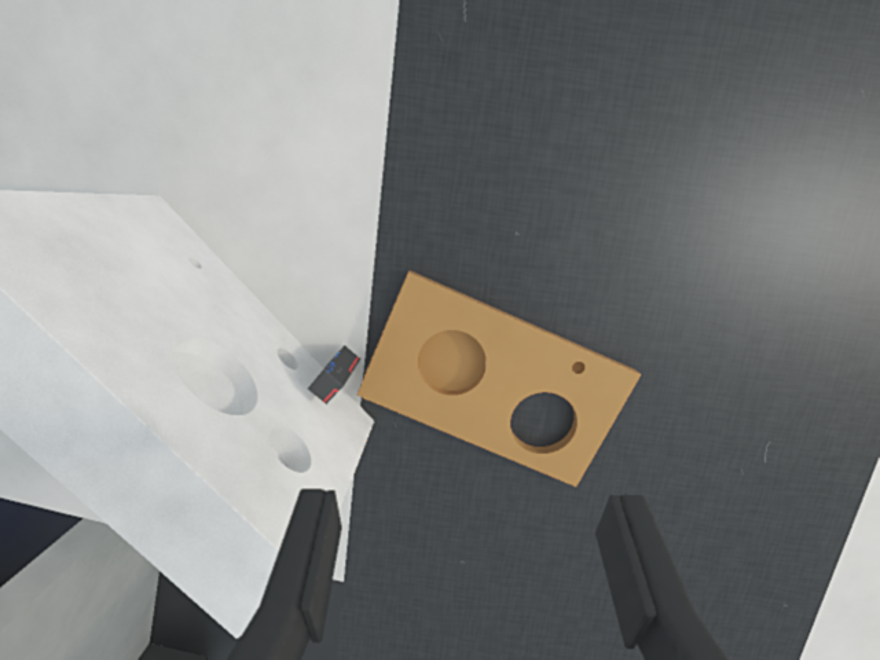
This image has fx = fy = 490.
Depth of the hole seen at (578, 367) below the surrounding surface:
0.2 in
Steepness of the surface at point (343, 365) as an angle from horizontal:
90 degrees
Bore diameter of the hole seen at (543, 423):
1.8 in
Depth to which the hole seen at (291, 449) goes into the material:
0.6 in
